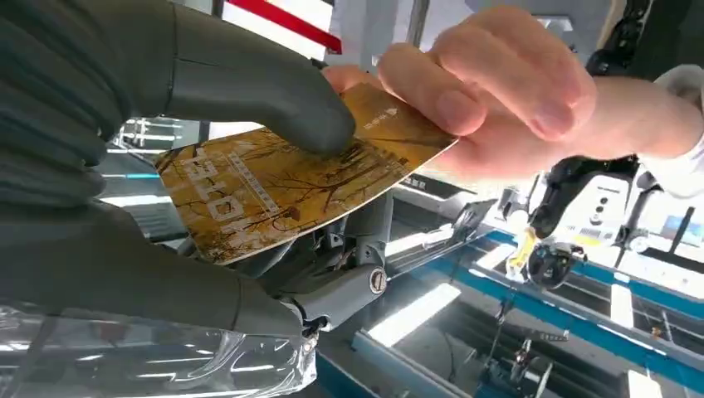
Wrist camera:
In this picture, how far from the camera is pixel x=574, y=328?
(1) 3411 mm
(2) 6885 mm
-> (1)
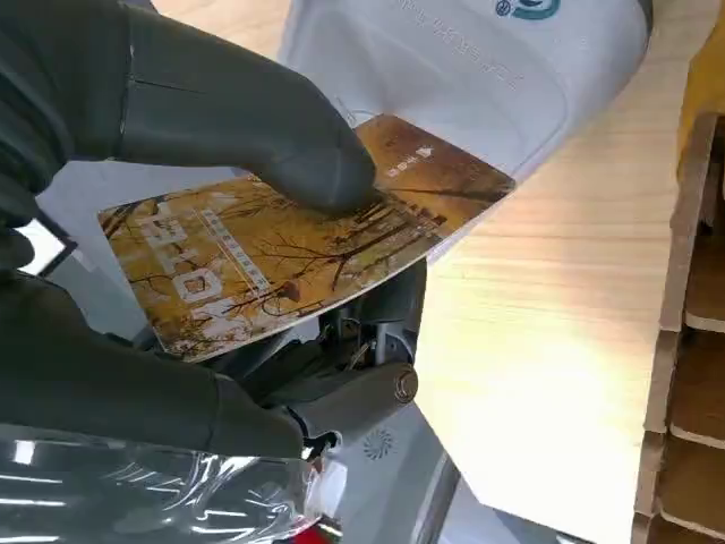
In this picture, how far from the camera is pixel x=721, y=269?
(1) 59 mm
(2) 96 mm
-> (2)
